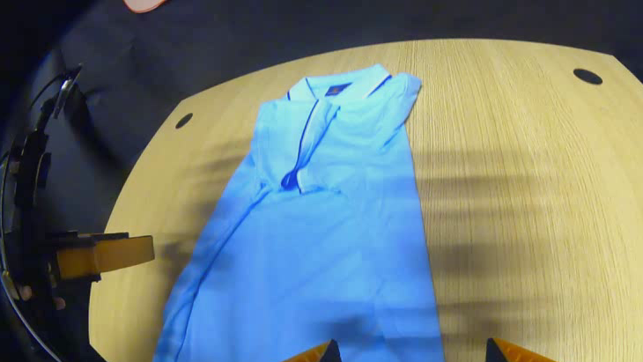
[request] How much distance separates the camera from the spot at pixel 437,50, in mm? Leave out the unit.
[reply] 451
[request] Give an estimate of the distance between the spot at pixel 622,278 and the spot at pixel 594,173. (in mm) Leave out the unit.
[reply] 135
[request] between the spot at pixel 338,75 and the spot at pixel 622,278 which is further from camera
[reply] spot at pixel 338,75
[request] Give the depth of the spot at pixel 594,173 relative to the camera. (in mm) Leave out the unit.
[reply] 194
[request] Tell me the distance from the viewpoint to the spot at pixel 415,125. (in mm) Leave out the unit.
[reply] 327
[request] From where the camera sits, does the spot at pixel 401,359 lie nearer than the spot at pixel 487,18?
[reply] Yes.
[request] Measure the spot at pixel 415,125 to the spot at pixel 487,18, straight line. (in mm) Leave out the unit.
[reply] 347
